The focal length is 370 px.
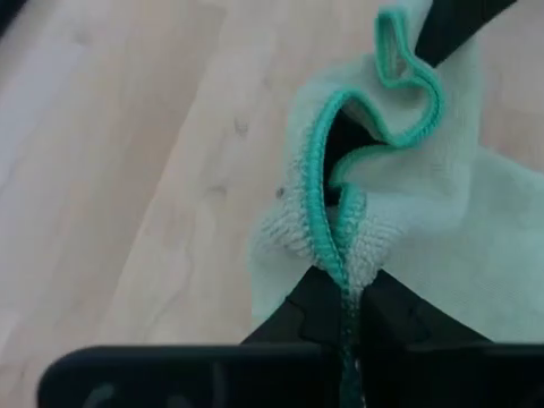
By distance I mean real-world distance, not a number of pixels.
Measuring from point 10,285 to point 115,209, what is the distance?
2.85 inches

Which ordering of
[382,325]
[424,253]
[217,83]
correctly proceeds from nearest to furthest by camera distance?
[382,325] < [424,253] < [217,83]

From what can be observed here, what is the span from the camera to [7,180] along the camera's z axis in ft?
0.853

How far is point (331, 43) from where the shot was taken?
29.7 cm

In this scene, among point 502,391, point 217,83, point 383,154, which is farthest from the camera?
point 217,83

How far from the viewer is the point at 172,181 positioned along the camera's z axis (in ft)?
0.842

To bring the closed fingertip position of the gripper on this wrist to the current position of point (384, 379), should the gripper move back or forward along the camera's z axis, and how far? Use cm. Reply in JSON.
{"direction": "back", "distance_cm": 4.0}

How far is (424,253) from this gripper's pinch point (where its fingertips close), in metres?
0.131

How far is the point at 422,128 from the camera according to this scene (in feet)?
0.452

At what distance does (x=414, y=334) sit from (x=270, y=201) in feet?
0.635

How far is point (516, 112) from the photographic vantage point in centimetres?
26.9

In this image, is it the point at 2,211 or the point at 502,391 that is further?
the point at 2,211

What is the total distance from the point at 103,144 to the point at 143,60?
0.250 feet

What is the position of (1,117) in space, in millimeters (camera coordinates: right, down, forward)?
(-189, -61, 278)

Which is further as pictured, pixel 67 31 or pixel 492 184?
pixel 67 31

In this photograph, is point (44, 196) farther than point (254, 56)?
No

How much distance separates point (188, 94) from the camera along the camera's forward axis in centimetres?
28.2

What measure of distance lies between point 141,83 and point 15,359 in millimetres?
196

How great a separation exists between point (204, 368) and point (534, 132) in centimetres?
31.6

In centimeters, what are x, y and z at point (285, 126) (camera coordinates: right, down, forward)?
(1.0, -5.6, 26.9)

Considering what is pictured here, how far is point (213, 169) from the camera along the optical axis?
0.850 ft

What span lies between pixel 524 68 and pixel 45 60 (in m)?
0.380

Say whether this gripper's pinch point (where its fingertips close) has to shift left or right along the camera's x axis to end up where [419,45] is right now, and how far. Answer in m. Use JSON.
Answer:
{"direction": "right", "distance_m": 0.039}

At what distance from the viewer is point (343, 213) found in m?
0.102

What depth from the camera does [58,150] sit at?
0.877ft

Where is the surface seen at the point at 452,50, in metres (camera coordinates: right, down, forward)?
(0.074, -0.063, 0.144)

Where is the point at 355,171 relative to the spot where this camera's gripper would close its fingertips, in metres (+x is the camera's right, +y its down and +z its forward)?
(0.008, -0.032, 0.020)
